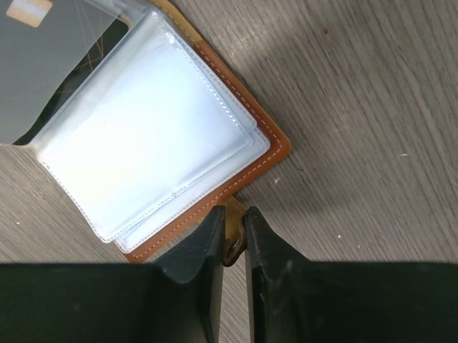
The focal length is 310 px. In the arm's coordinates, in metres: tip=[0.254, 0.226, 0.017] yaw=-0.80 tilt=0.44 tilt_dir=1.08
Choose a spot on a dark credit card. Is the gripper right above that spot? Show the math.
Dark credit card: at (3, 64)
Spot straight below the gripper: (233, 212)
Gap right in the picture ≈ -0.072 m
Gap up in the picture ≈ 0.071 m
Picture right, in the arm's axes = (cos(yaw), sin(yaw)) = (cos(-0.80), sin(-0.80)) = (0.697, -0.717)
Picture up, in the arm's axes = (-sin(yaw), cos(yaw)) = (0.717, 0.697)
Move = gap right × picture right + gap up × picture up = -0.072 × (0.697, -0.717) + 0.071 × (0.717, 0.697) = (0.001, 0.101) m
Goal = tip + move = (0.254, 0.226) + (0.001, 0.101) = (0.255, 0.327) m
Length of the move = √(0.001² + 0.101²) = 0.101 m
Lined up (within 0.02 m)? 0.101 ≥ 0.02, so no
